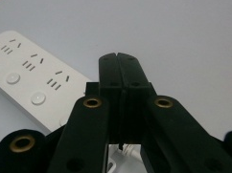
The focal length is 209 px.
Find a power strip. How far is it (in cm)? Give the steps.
Pixel: (26, 77)
Edge pixels: (12, 98), (45, 51)
Size in the image = √((45 - 12)² + (98 - 51)²) = 57 px
Physical size ≈ 6.8 cm
Distance = focal length · physical size / size in the image = 209 · 6.8 / 57 = 24.9 cm
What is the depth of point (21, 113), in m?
0.24
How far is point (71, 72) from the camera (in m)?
0.23
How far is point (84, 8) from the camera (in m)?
0.35
